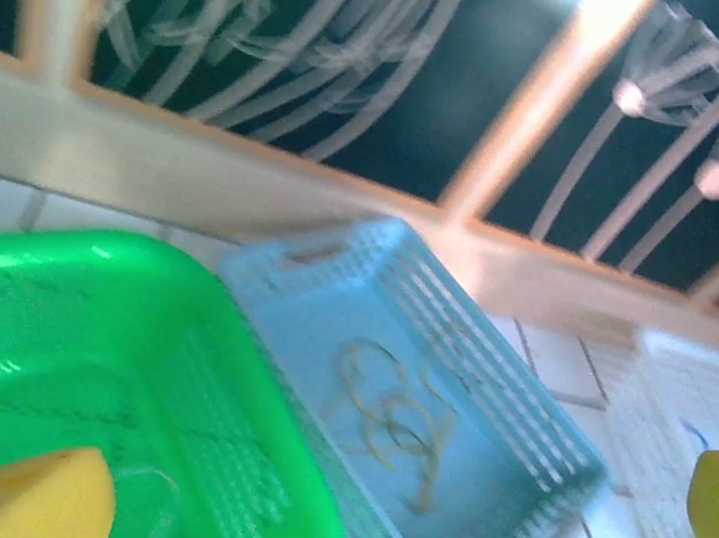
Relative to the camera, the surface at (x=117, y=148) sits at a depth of 18.8 inches.
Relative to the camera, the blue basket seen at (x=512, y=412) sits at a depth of 19.8 inches.
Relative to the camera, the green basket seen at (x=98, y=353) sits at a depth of 16.0 inches.
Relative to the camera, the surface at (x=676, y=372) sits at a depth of 24.6 inches.
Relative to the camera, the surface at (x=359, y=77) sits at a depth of 17.6 inches.
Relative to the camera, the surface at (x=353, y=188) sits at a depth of 20.6 inches.
